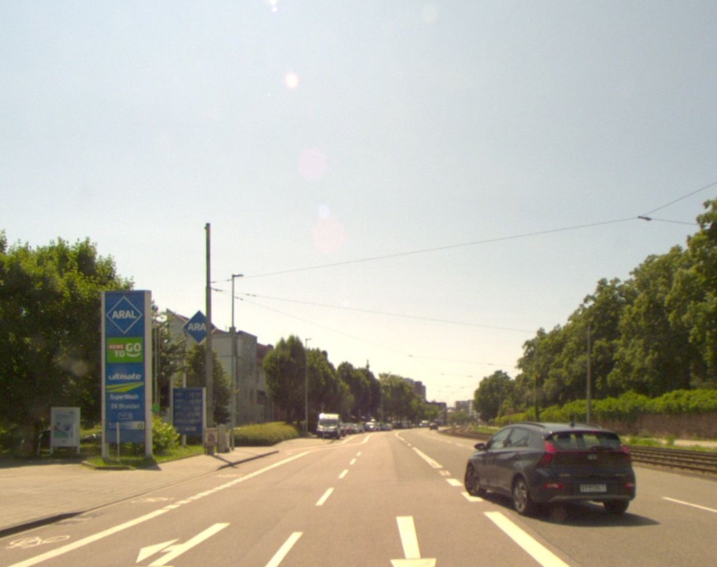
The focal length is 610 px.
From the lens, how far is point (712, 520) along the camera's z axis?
30.8ft

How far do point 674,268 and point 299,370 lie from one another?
35.0 m

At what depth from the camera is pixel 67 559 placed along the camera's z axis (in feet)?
25.6

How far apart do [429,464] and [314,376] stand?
46.0m

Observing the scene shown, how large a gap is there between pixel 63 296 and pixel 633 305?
5380cm

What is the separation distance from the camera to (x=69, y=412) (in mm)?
28880

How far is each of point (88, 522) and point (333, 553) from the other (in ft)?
21.2

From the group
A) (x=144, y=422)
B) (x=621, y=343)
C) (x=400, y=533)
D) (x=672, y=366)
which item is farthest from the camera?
(x=621, y=343)

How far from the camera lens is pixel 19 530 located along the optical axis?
9866 mm

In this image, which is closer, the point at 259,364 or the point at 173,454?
the point at 173,454

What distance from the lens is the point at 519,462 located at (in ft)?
30.3

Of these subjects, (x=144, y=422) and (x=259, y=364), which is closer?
(x=144, y=422)

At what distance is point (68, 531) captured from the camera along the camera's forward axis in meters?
10.4

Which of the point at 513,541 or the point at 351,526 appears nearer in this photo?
the point at 513,541

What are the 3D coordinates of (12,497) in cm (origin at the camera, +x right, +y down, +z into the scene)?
(-808, 496, 1360)

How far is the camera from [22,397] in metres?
28.6

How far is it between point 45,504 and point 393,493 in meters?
7.83

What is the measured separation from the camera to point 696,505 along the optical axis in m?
11.1

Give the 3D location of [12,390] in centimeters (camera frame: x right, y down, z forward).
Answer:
(-1622, 513, 2858)

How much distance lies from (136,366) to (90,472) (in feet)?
17.6

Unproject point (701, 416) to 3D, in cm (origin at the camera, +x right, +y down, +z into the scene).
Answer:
(2192, 846, 3718)

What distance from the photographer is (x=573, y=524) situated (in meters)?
8.78

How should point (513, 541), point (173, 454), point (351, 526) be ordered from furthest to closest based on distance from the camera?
1. point (173, 454)
2. point (351, 526)
3. point (513, 541)
